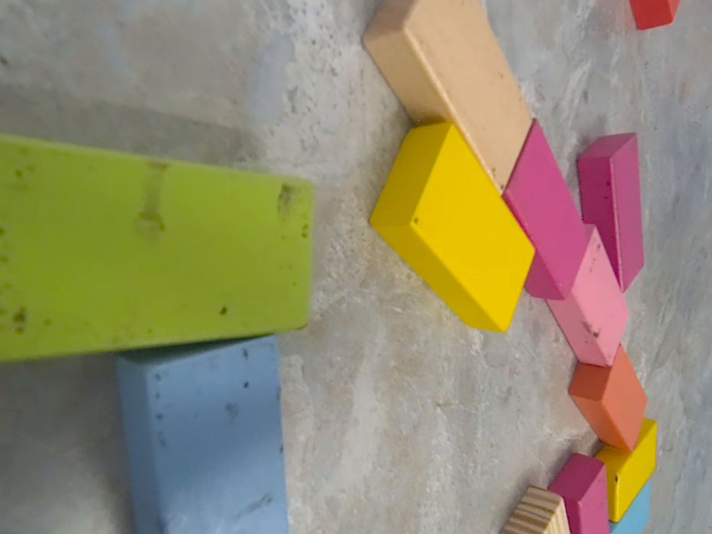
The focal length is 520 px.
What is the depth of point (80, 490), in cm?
9.4
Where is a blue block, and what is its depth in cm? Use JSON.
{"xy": [201, 396], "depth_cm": 9.2}
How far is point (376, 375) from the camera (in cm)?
14.4
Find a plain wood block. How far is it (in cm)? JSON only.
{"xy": [432, 46], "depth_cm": 12.4}
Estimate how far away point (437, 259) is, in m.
0.136
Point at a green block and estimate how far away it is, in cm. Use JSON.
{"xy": [124, 251], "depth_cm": 8.0}
